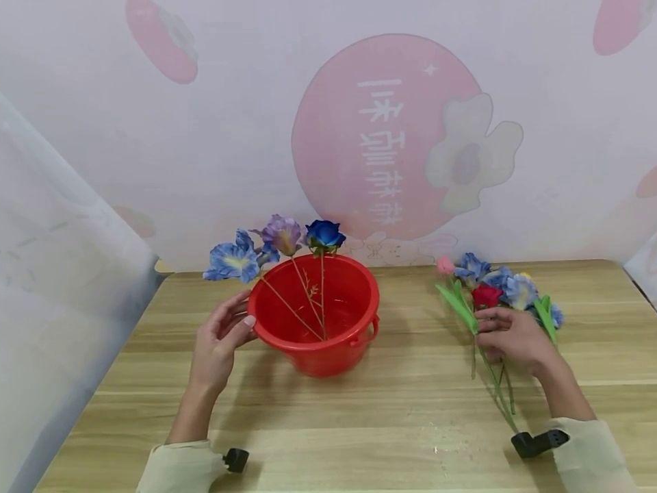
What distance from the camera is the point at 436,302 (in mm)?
643

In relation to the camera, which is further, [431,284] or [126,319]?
[126,319]

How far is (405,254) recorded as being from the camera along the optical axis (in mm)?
692

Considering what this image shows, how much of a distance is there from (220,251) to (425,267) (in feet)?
1.407

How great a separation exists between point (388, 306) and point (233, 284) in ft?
1.114

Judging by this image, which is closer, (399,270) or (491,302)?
(491,302)

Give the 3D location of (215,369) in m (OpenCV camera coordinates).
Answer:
(-0.142, 0.174, 0.443)

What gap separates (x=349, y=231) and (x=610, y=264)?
565mm

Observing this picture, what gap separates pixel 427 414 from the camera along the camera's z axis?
0.493 metres

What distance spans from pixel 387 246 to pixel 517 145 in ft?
1.021

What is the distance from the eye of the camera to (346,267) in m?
0.553

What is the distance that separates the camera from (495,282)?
63.4cm

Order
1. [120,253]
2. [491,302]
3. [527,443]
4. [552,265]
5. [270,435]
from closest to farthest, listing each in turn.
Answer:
[527,443] < [270,435] < [491,302] < [552,265] < [120,253]

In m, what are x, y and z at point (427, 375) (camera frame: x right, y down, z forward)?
(0.166, 0.240, 0.540)

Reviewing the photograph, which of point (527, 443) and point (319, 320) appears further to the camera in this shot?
point (319, 320)

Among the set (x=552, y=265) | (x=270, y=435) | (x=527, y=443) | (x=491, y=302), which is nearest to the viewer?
(x=527, y=443)

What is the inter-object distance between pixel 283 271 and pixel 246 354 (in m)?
0.194

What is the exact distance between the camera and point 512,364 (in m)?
0.526

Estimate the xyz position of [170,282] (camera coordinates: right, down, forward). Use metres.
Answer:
(-0.344, 0.089, 0.776)

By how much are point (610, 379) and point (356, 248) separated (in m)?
0.500

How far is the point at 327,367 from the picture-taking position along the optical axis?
55.9 cm

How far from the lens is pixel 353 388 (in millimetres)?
546

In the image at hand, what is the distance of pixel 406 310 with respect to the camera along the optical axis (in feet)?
2.089
